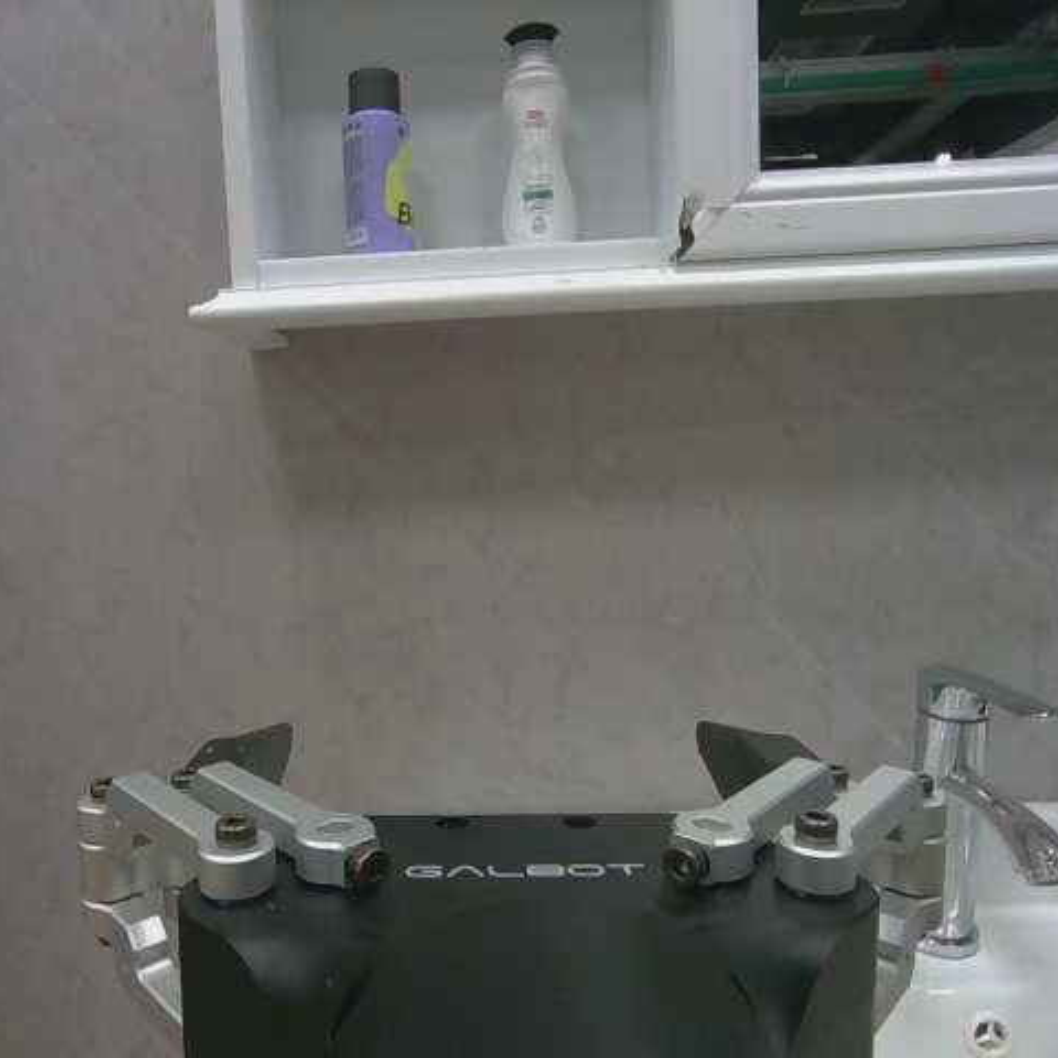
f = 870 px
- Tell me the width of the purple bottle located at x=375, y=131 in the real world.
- My estimate is 4.1 cm.
